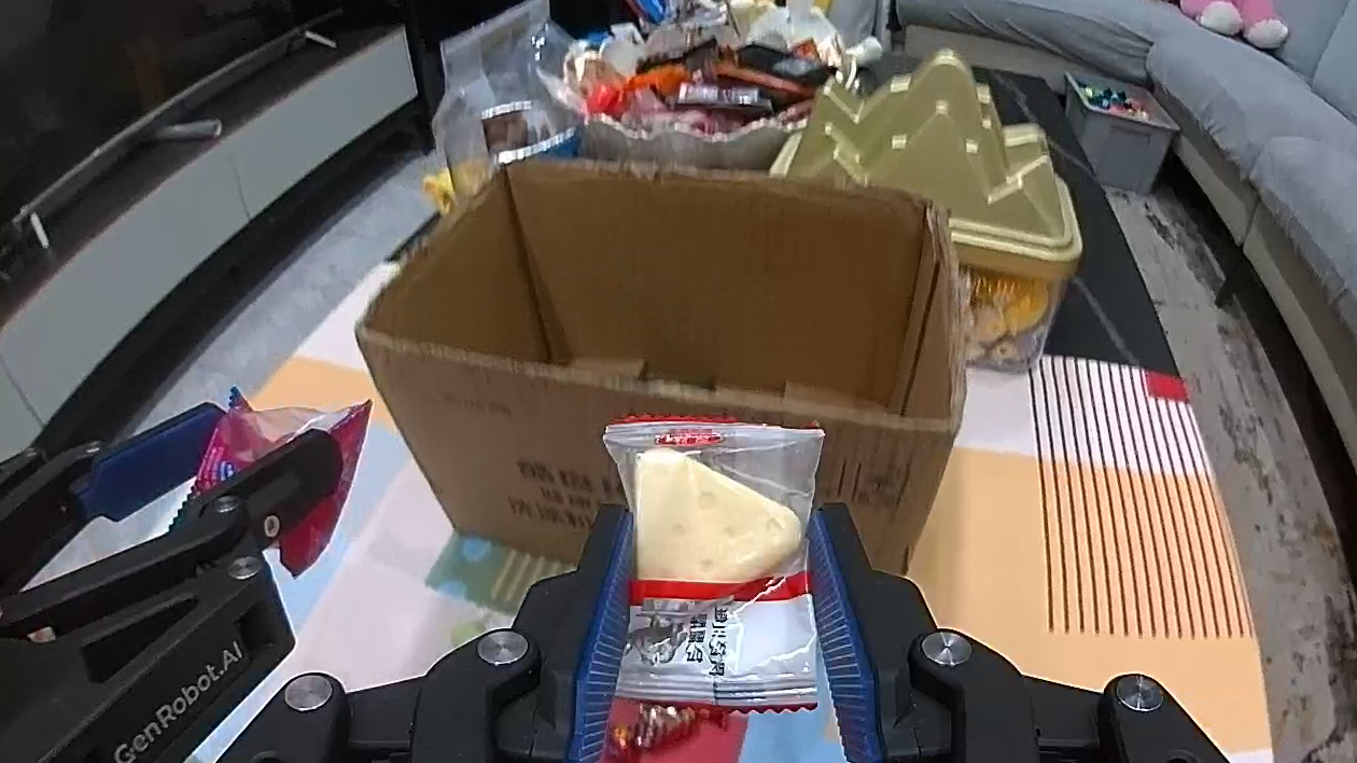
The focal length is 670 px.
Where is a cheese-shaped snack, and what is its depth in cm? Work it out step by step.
Location: (702, 527)
Opposite edges: (718, 472), (718, 582)
Apparent size = 582 − 472 = 110 px
True size ≈ 2.0 cm
Distance from the camera = focal length × true size / apparent size = 670 × 2.0 / 110 = 12.2 cm
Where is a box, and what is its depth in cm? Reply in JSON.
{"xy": [583, 299], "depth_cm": 38.7}
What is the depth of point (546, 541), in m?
0.31
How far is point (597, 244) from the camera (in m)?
0.36
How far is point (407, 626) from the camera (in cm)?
29.2
